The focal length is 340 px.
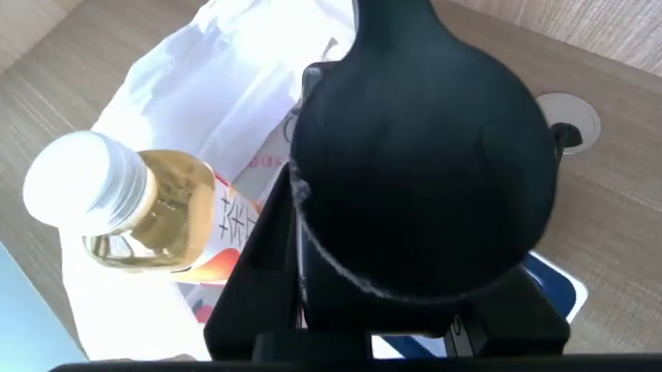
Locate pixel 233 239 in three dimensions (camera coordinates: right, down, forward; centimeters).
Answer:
(-5.5, 3.2, 19.4)

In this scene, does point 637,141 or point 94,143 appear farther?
point 637,141

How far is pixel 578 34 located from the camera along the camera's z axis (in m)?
0.278

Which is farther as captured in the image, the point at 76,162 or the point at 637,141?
the point at 637,141

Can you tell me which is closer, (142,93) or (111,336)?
(111,336)

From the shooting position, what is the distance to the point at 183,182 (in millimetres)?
168

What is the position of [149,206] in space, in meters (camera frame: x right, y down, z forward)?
(-0.082, 0.011, 0.154)

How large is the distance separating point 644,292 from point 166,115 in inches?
15.51

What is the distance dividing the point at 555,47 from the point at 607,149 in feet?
0.335

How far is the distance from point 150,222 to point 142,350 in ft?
0.434

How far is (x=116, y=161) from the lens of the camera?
0.137 meters

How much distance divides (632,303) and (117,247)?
312mm

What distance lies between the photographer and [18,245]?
0.320 meters

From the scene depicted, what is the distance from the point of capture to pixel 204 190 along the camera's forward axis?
0.175 meters

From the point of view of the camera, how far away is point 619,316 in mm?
222

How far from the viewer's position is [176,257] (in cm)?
16.6

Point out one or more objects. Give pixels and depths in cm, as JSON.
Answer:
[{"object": "bottle", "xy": [125, 207], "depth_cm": 14.4}]

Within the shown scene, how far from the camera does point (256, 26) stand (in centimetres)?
28.6
